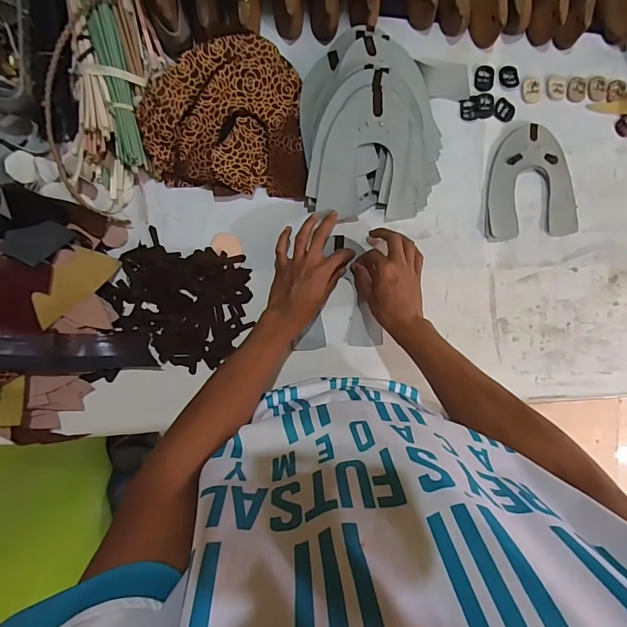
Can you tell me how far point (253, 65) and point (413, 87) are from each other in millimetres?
217

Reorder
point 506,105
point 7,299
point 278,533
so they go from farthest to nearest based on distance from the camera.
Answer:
1. point 506,105
2. point 7,299
3. point 278,533

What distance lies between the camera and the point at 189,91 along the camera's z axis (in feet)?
1.680

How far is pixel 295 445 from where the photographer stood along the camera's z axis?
0.318m

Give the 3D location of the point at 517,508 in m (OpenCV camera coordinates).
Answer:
(0.130, 0.124, 0.250)

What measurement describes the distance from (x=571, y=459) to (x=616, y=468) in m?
1.751

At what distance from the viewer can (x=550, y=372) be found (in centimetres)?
64.5

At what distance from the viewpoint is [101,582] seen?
219 mm

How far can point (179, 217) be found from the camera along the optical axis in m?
0.555

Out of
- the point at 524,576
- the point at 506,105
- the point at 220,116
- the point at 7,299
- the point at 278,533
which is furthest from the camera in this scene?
the point at 506,105

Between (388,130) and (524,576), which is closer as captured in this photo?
(524,576)

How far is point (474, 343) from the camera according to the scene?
624 millimetres

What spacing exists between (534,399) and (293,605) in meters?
0.594

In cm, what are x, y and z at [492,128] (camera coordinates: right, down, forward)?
(27.6, -28.6, 60.5)

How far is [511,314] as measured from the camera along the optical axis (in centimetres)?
62.9

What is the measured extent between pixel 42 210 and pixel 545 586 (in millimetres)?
614

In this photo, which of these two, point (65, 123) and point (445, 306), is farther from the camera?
point (445, 306)

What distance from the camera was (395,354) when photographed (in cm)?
60.2

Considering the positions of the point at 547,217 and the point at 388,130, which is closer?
the point at 388,130

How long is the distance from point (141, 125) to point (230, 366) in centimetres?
33.6

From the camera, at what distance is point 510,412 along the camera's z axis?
36.6 centimetres

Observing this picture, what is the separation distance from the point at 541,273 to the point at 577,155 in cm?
19.7

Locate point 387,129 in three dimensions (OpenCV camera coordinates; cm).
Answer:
(10.1, -25.0, 53.6)
